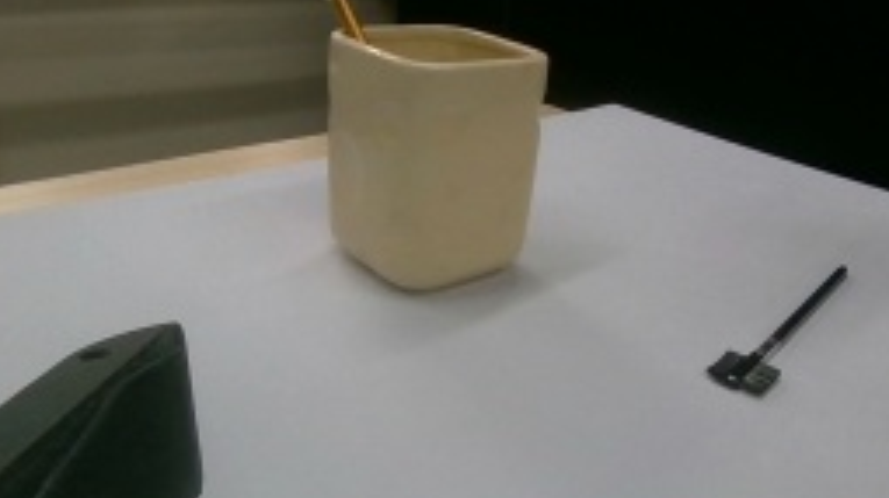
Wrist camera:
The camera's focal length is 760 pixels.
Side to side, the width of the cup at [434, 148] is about 98 millimeters.
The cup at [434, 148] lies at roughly 324 millimeters from the camera.
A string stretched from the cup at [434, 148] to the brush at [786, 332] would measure 188 millimeters.
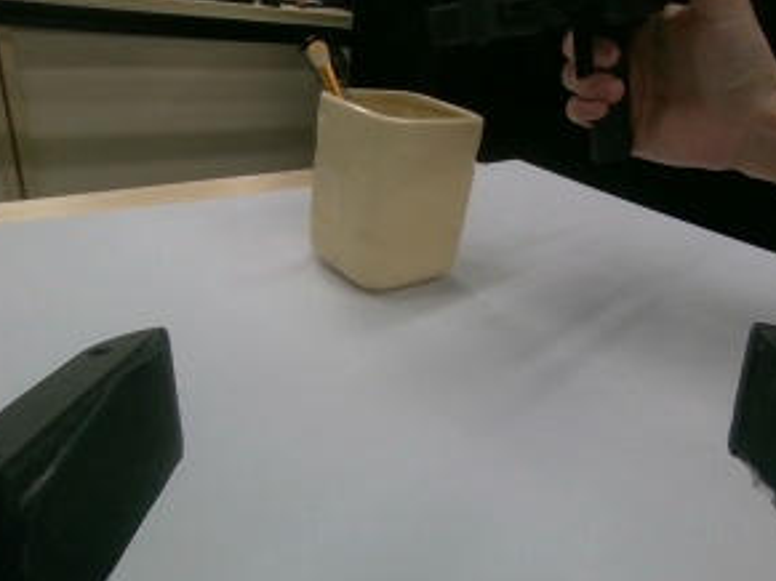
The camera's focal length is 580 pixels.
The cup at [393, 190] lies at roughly 331 millimeters from the camera.
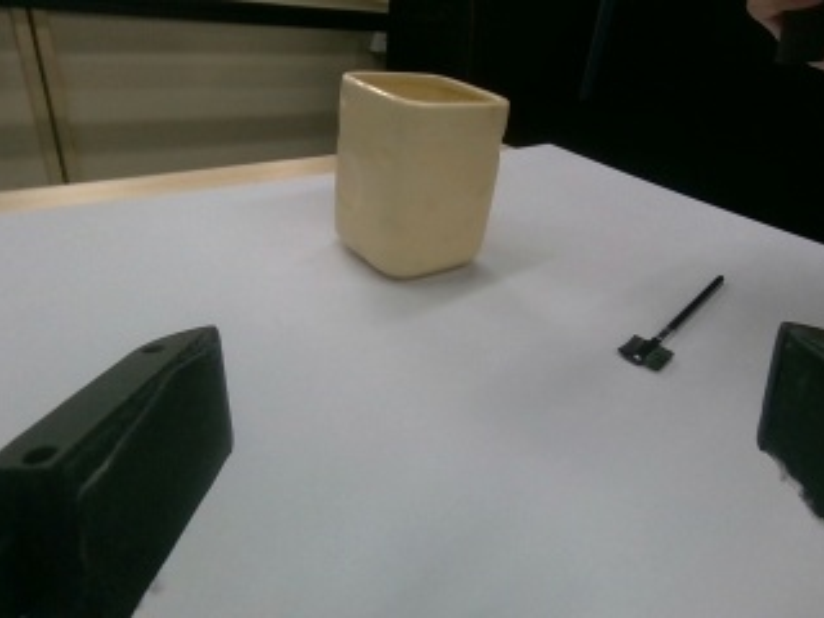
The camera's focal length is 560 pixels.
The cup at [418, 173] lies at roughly 311 millimeters from the camera.
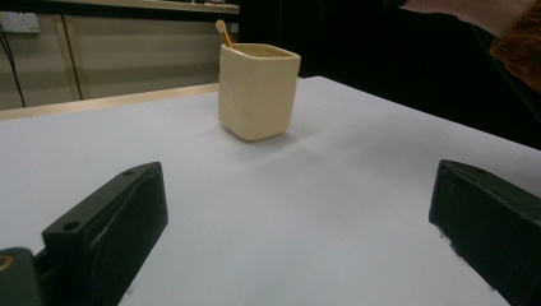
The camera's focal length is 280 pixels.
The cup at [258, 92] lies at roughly 326 millimeters from the camera.
